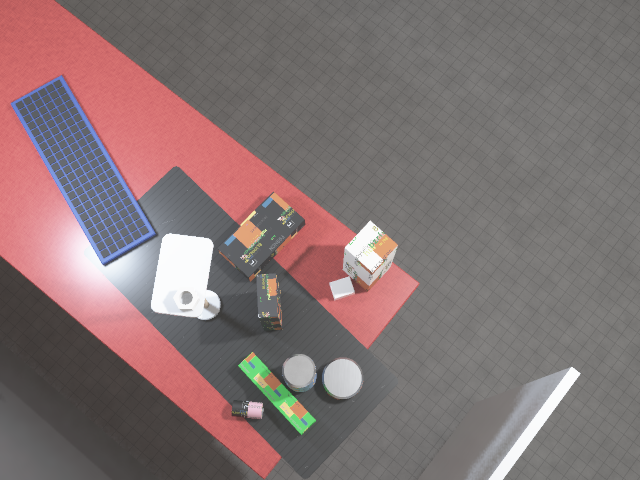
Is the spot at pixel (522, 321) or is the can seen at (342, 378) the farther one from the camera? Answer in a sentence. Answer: My answer is the spot at pixel (522, 321).
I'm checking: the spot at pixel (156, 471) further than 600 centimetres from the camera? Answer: no
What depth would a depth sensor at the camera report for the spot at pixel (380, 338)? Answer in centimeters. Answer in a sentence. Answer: The depth is 274 centimetres.
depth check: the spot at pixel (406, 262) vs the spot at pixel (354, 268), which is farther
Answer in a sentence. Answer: It would be the spot at pixel (406, 262).
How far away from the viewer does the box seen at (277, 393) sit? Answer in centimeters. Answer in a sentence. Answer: I'd estimate 178 centimetres.
